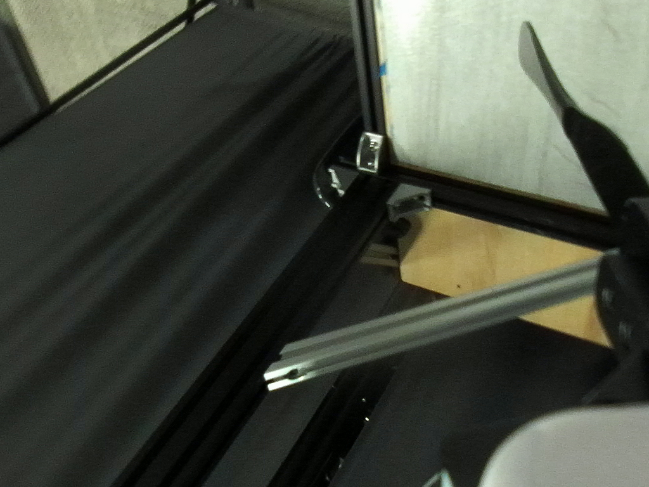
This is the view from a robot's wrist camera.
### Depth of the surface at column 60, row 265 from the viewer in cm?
~115.4 cm

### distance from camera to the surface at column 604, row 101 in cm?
~45.1 cm

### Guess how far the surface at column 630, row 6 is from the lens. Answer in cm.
~40.1 cm

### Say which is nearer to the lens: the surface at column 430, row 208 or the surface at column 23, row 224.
the surface at column 430, row 208

